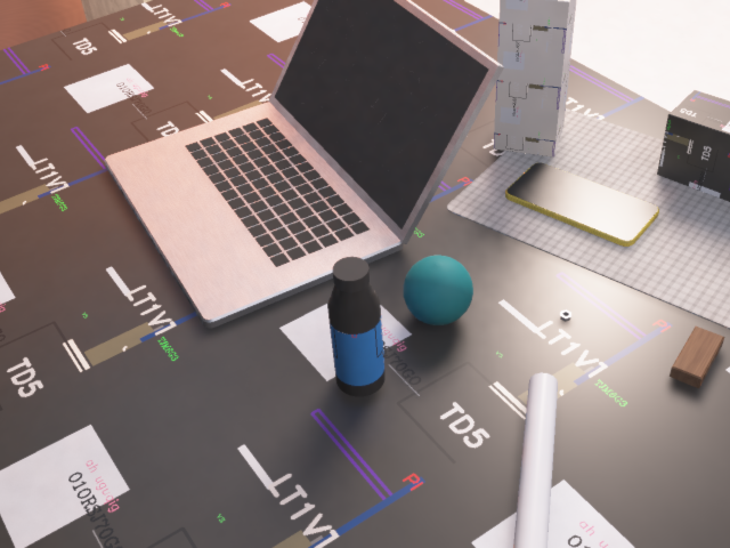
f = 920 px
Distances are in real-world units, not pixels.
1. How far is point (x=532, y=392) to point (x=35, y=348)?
As the crow flies, point (x=532, y=392) to point (x=35, y=348) is 47.7 cm.
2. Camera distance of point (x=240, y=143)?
The distance from the camera to point (x=240, y=143) is 111.8 cm.
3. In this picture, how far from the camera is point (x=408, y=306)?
Point (x=408, y=306) appears at a camera distance of 86.7 cm.
